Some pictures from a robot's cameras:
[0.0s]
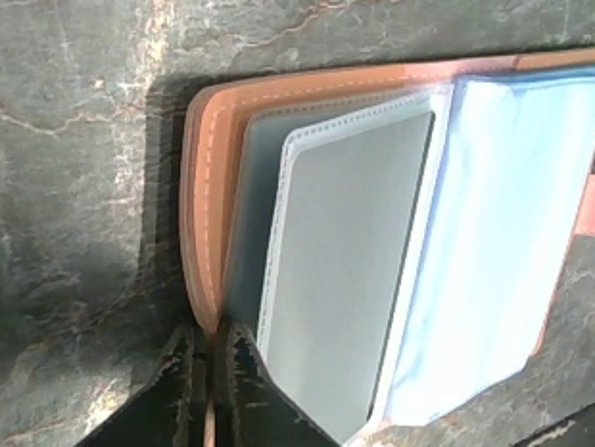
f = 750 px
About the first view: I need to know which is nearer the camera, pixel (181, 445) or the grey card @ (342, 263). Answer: pixel (181, 445)
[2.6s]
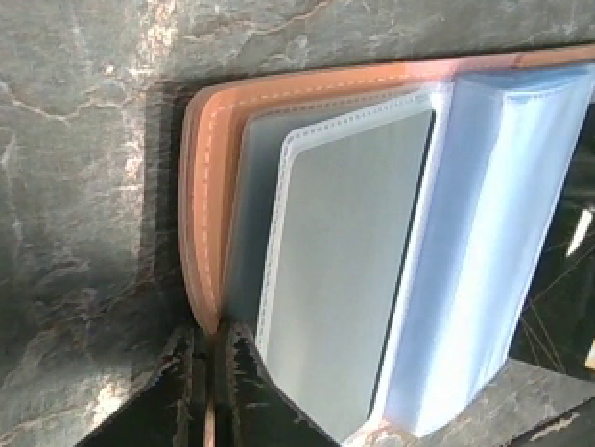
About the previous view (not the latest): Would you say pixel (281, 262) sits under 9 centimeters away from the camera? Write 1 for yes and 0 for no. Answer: 0
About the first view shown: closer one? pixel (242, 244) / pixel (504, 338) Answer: pixel (242, 244)
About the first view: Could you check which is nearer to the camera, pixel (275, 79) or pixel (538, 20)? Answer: pixel (275, 79)
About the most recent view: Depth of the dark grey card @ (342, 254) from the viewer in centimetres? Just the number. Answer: 16.3
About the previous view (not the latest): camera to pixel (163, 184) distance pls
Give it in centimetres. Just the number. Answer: 13.2
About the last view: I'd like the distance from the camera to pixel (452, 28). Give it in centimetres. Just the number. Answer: 17.5
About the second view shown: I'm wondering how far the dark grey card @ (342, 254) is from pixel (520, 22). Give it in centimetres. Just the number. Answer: 7.9
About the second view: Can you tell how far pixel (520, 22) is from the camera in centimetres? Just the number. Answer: 19.4
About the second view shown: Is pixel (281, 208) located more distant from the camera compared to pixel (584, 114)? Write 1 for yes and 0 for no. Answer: 0
